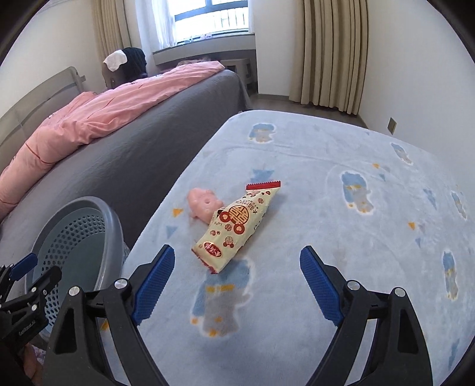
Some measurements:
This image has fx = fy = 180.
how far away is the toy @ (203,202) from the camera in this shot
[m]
0.201 m.
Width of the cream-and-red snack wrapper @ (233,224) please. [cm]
4.1 cm.
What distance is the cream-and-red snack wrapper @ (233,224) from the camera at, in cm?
18.0 cm.
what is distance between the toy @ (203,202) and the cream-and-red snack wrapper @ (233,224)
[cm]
4.5 cm.
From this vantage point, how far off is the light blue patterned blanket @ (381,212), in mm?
198 mm.
